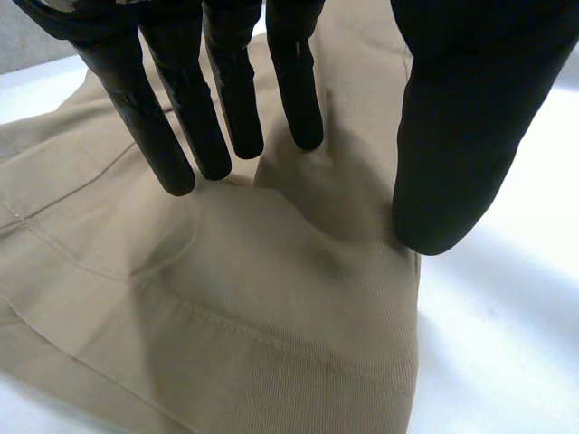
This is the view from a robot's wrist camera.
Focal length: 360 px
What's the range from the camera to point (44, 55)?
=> about 654 mm
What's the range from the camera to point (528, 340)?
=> about 198 mm
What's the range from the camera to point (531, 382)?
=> about 187 mm
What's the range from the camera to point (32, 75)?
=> about 606 mm
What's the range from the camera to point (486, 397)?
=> about 186 mm
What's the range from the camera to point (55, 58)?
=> about 663 mm
